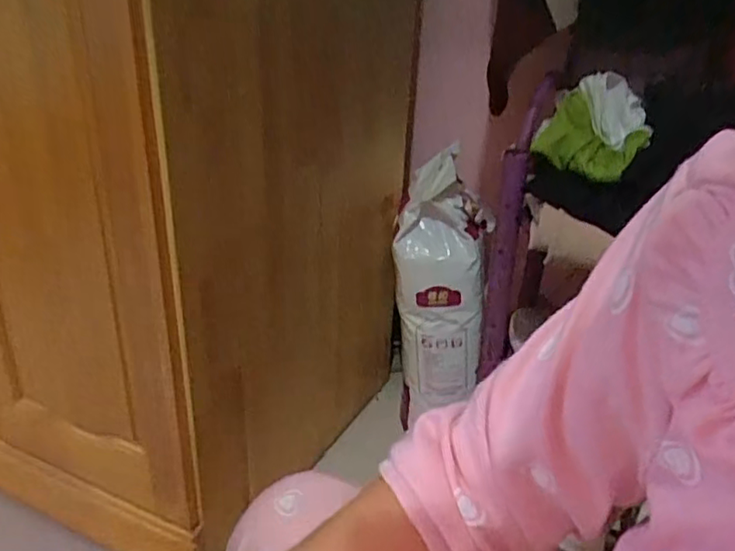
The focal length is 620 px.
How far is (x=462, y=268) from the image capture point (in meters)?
1.049

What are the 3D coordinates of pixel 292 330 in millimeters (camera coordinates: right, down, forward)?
(-148, 110, 1256)

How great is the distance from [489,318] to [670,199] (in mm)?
593

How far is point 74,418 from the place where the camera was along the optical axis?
912mm

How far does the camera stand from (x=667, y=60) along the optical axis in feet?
2.688

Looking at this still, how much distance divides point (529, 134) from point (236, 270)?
0.568 meters

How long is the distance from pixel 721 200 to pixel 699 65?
29.16 inches

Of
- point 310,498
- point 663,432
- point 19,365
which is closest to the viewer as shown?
point 663,432

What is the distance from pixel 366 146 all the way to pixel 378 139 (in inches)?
0.99

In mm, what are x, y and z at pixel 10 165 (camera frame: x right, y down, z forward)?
(-431, -133, 786)

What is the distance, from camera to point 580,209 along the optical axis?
26.24 inches

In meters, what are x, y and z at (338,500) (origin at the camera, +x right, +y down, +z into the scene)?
(-0.020, 0.163, 0.448)

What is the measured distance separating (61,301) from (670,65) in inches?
34.81

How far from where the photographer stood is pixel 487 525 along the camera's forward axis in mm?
323

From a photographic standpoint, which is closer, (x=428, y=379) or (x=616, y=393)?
(x=616, y=393)

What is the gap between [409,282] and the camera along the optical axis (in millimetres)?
1056

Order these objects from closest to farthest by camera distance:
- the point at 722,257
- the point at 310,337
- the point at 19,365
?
the point at 722,257 → the point at 19,365 → the point at 310,337

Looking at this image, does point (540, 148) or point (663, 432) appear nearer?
point (663, 432)

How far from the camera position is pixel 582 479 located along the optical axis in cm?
29.3

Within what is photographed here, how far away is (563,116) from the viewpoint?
2.403ft

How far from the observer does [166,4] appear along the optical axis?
0.495 m

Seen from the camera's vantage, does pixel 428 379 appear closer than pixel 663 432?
No

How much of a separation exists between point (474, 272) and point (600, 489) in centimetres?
77.6
